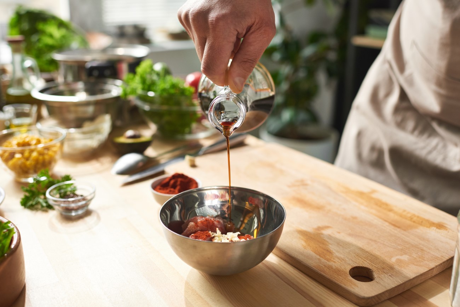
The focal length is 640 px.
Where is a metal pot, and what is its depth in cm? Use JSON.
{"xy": [99, 62], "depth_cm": 143.7}
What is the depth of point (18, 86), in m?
1.434
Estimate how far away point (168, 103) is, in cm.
133.8
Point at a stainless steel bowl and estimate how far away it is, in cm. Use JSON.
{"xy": [243, 218], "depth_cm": 98.5}
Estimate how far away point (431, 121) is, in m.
1.217
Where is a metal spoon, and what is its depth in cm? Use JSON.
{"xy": [144, 160], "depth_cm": 122.2}
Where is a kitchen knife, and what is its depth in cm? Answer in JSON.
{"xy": [181, 158], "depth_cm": 124.3}
